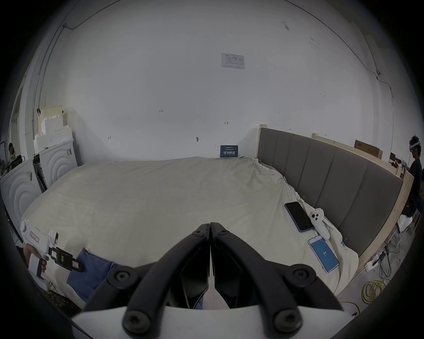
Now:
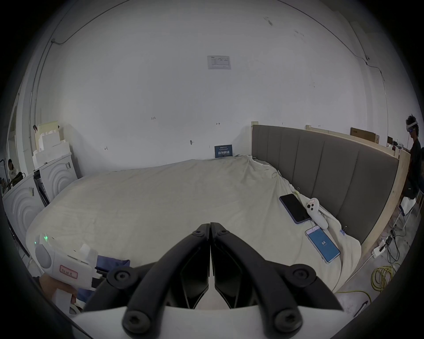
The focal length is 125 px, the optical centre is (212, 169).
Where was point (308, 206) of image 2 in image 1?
[312, 215]
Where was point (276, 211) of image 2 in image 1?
[281, 217]
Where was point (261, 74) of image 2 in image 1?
[274, 78]
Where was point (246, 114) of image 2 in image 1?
[255, 116]
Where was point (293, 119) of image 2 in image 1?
[301, 126]
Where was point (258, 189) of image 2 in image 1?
[263, 194]
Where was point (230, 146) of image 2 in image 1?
[236, 147]
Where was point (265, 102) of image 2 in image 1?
[275, 107]
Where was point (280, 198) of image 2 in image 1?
[285, 205]
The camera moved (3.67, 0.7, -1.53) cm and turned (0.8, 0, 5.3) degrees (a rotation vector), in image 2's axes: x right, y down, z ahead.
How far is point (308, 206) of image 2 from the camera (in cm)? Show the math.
In image 1: (312, 215)
Lens distortion: too large to triangulate
Estimated depth ≈ 37.6 cm
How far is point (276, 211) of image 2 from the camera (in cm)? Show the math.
In image 1: (281, 217)
Lens distortion: too large to triangulate
Estimated depth ≈ 44.5 cm
